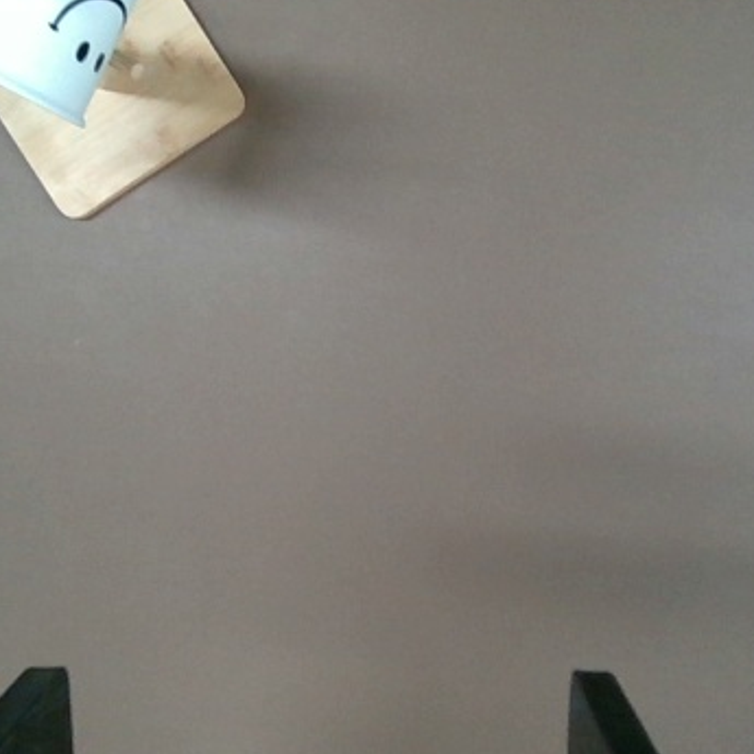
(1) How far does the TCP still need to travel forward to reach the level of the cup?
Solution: 0.200m.
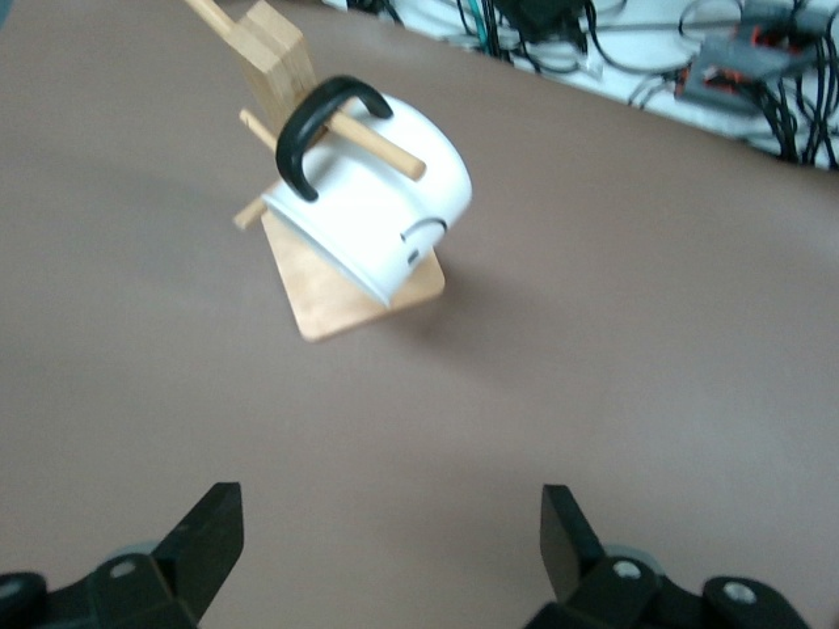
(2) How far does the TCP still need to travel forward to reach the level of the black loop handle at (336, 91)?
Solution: 0.078m.
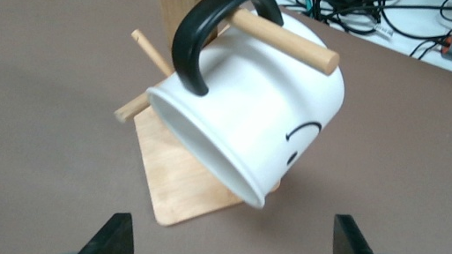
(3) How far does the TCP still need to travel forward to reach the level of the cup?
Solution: 0.011m.
